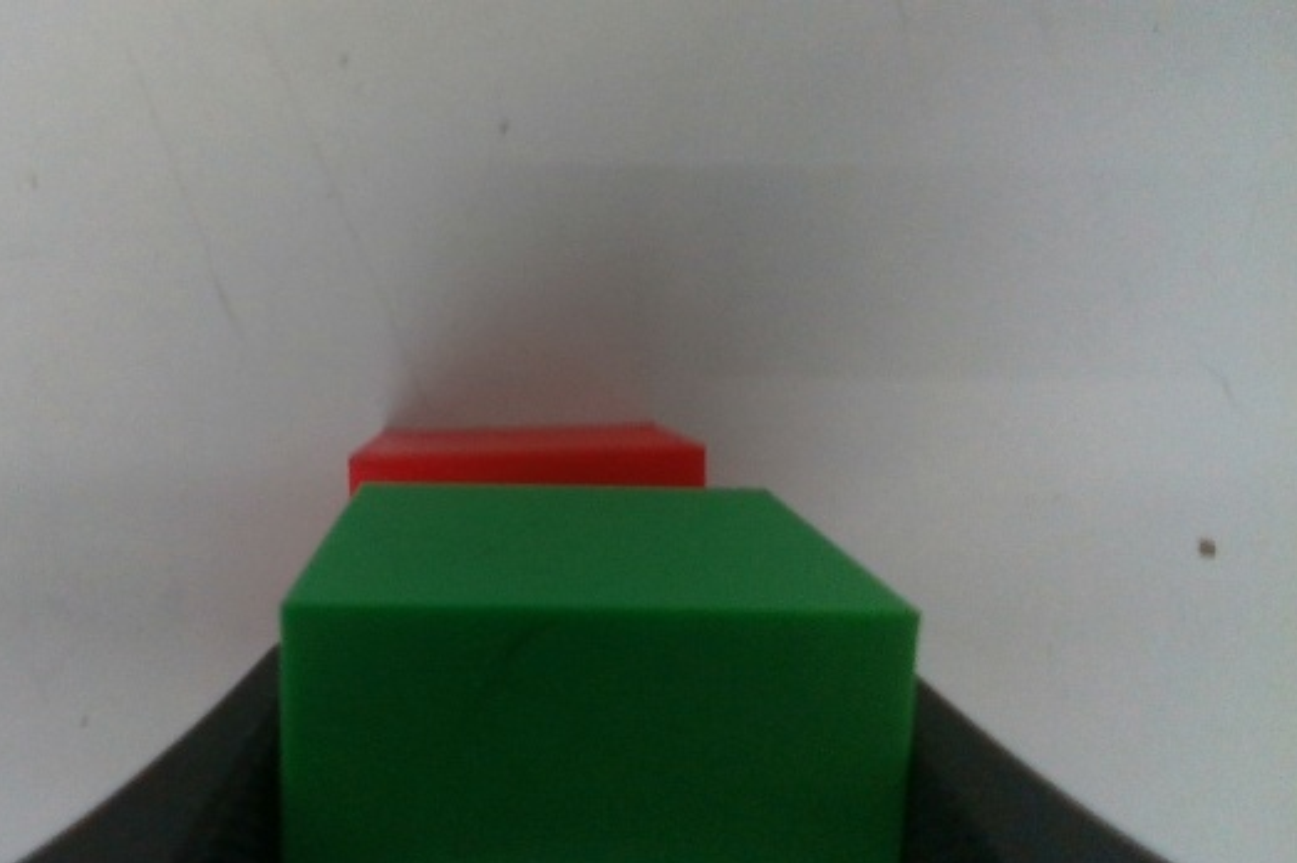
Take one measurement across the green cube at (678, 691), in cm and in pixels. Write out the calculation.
Real size ≈ 5.4 cm
Endpoints: (282, 686), (912, 695)
Apparent size = sqrt((912 - 282)^2 + (695 - 686)^2) = 630 px
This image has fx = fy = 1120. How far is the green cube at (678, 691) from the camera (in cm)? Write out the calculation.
Distance = focal length * real size / apparent size = 1120 * 5.4 / 630 = 9.6 cm
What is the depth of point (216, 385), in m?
0.198
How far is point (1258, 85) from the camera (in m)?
0.200
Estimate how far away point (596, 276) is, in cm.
19.9
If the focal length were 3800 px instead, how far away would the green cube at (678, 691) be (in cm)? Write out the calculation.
Distance = focal length * real size / apparent size = 3800 * 5.4 / 630 = 32.6 cm
